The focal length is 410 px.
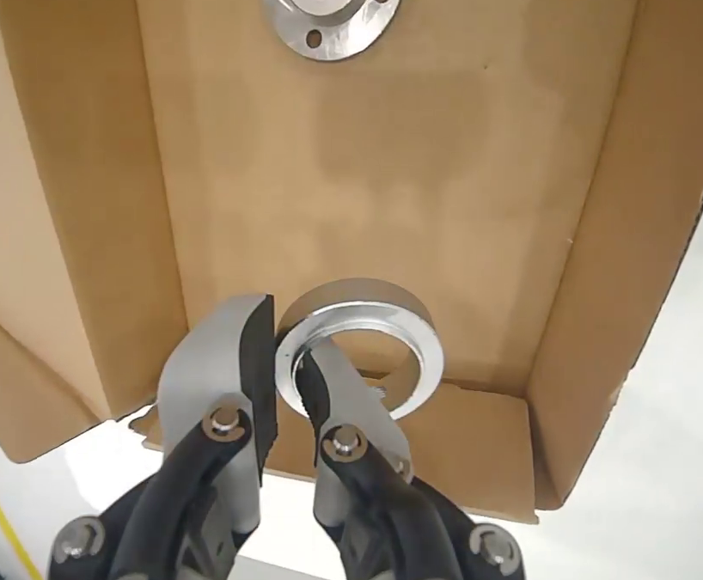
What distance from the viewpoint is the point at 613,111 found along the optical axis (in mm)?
179

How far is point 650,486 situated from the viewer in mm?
253

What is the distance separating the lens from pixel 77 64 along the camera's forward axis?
161 mm

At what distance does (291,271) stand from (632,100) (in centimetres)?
15.6

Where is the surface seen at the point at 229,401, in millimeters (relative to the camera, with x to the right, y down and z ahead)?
(-26, 24, 84)

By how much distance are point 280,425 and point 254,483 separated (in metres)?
0.133

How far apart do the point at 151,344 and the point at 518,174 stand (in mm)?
203

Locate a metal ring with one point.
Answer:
(381,359)

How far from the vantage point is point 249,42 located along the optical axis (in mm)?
183

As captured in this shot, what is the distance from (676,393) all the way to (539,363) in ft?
0.240

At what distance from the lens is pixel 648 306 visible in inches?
5.91

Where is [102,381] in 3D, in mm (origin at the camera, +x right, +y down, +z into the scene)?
(-132, 48, 198)

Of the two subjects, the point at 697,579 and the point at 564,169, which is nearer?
the point at 564,169

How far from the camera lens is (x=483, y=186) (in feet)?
0.636

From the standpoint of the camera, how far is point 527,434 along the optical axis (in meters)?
0.203

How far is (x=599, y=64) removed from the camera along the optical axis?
17.2 cm

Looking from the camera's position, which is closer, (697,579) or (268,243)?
(268,243)

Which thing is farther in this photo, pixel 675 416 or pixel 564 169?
pixel 675 416
